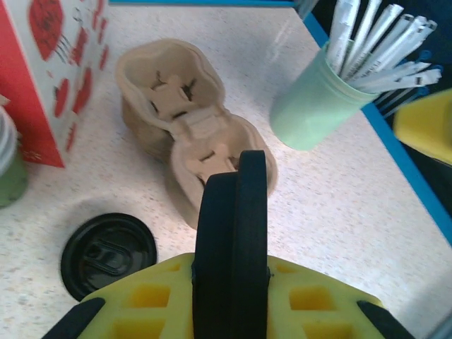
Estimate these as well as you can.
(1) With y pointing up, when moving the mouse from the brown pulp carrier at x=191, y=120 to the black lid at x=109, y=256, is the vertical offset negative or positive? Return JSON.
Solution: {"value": "negative"}
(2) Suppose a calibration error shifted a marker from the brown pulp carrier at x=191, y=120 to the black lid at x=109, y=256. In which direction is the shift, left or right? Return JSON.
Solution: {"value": "left"}
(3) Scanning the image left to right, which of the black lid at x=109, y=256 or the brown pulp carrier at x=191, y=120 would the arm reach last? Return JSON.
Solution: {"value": "the brown pulp carrier"}
